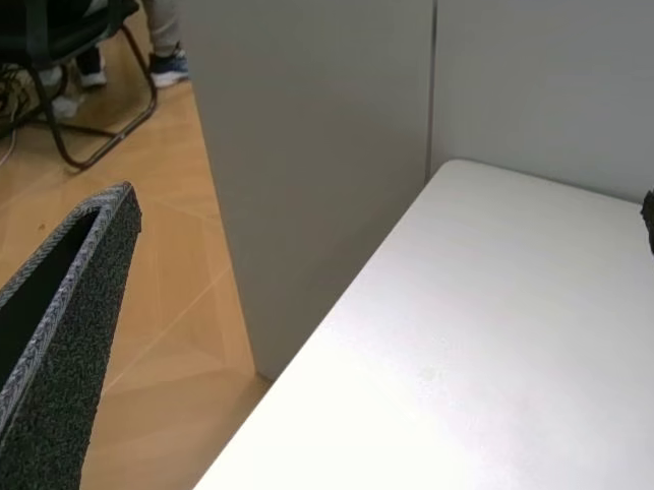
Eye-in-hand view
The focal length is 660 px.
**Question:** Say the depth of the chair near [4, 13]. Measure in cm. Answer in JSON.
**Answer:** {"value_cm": 217.8}

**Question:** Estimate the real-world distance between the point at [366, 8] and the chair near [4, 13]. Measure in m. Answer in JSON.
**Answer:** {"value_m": 1.854}

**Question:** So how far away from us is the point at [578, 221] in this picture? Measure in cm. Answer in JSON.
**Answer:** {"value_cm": 72.6}

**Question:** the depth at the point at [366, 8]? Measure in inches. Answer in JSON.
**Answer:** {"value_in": 30.9}

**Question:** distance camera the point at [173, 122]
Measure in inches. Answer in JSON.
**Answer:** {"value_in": 99.8}

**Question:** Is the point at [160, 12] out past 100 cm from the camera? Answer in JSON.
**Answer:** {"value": true}

